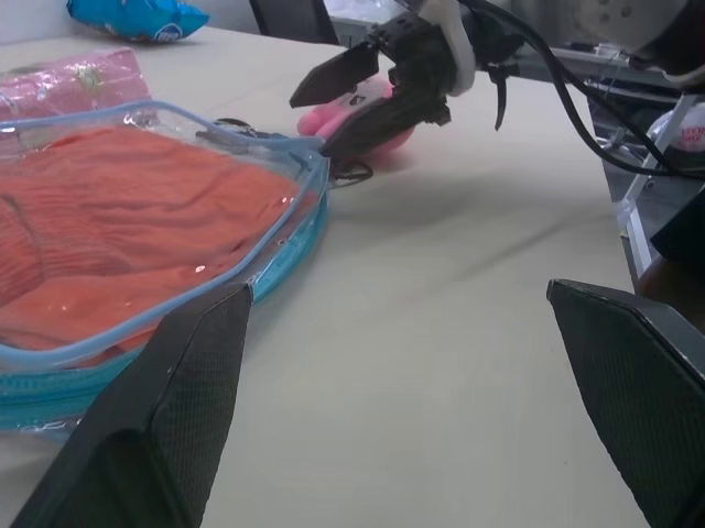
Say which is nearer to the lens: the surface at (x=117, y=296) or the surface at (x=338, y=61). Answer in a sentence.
The surface at (x=117, y=296) is the nearer one.
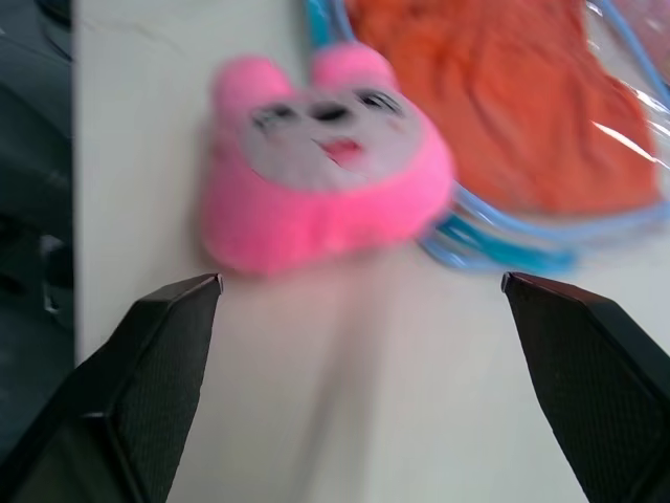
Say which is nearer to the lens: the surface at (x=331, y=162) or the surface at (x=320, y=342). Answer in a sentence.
The surface at (x=331, y=162) is the nearer one.
